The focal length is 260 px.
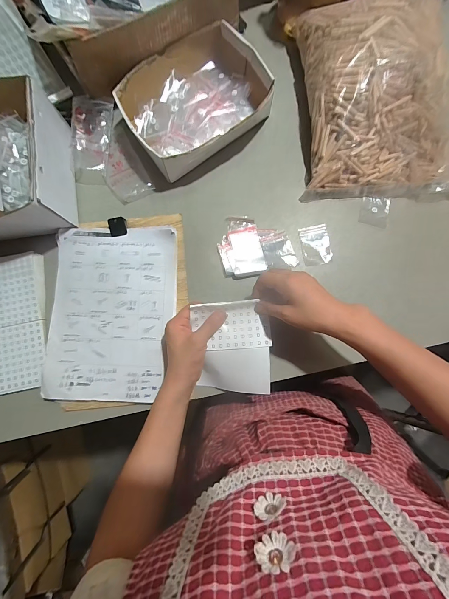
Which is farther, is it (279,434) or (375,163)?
(375,163)

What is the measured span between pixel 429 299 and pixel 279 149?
382 mm

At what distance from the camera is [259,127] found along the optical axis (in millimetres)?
499

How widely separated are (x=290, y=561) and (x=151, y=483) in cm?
23.2

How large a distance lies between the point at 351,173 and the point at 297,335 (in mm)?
295

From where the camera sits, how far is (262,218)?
0.475 metres

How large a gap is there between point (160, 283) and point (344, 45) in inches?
19.22

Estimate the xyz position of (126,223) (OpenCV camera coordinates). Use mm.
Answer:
(-176, -137, 469)

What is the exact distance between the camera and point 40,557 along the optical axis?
0.837 m

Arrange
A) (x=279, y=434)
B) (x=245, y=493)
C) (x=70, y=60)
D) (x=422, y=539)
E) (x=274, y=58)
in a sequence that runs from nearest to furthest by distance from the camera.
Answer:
(x=422, y=539), (x=245, y=493), (x=279, y=434), (x=70, y=60), (x=274, y=58)

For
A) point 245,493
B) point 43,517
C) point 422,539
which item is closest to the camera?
point 422,539

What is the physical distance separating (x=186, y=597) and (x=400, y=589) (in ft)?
0.428

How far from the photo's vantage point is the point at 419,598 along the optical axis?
139 mm

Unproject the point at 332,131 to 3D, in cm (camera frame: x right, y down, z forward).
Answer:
(17.9, -27.9, 43.4)

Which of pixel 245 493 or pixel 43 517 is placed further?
pixel 43 517

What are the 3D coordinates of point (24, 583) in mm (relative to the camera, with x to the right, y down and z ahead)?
(-583, 828, 762)

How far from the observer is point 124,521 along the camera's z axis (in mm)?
323

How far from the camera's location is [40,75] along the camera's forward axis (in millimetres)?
491

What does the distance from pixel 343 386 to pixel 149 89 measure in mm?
655

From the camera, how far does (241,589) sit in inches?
6.79

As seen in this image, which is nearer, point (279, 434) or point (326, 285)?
point (279, 434)

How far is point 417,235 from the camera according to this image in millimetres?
470

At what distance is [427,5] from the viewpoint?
42.9cm
